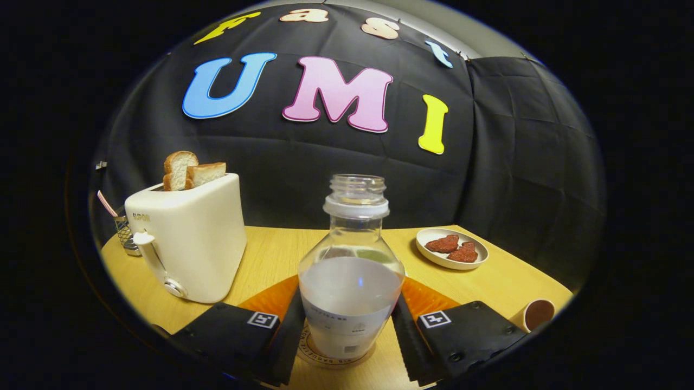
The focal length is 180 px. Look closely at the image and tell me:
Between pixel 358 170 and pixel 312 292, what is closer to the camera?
pixel 312 292

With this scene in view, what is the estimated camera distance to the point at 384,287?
0.082 meters

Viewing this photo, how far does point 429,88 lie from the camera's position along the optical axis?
0.570 m

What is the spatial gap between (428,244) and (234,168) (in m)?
0.555

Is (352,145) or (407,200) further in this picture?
(407,200)

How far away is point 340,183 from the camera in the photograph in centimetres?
8.6

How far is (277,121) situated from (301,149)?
0.123 meters

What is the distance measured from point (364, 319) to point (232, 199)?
0.837 ft

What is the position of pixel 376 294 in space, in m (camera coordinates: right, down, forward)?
(0.013, 0.054, 0.079)

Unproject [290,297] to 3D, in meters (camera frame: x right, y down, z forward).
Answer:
(-0.040, 0.071, 0.096)

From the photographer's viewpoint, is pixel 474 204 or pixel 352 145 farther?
pixel 474 204

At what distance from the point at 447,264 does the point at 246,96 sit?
0.702m

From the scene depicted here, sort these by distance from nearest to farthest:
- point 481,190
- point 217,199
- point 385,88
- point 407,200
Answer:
point 217,199 < point 385,88 < point 407,200 < point 481,190

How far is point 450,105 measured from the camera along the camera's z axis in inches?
25.05

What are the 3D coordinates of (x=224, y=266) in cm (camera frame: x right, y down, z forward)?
(-15.9, 9.2, 16.7)

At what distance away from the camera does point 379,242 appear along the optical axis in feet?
0.314

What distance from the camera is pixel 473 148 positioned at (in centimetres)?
77.1

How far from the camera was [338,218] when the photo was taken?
87 millimetres

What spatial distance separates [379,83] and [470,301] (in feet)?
2.413

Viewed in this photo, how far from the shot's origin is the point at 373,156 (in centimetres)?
55.3

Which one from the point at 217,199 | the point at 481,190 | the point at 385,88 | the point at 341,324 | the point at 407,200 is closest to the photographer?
the point at 341,324

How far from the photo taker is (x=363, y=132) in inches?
20.44
